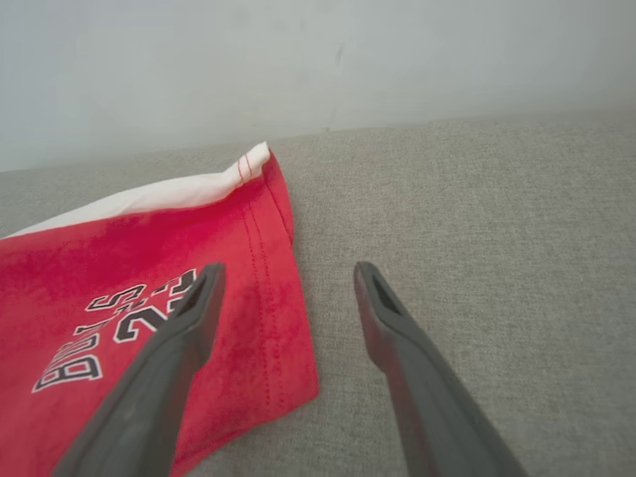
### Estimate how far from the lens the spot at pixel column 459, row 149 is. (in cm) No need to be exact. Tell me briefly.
The camera is separated from the spot at pixel column 459, row 149 by 20 centimetres.

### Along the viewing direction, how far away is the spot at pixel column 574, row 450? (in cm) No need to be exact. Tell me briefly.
Measured from the camera, the spot at pixel column 574, row 450 is 10 centimetres away.

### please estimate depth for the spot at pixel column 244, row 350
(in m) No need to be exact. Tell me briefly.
The spot at pixel column 244, row 350 appears at a camera distance of 0.12 metres.

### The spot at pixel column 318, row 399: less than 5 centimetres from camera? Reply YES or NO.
NO

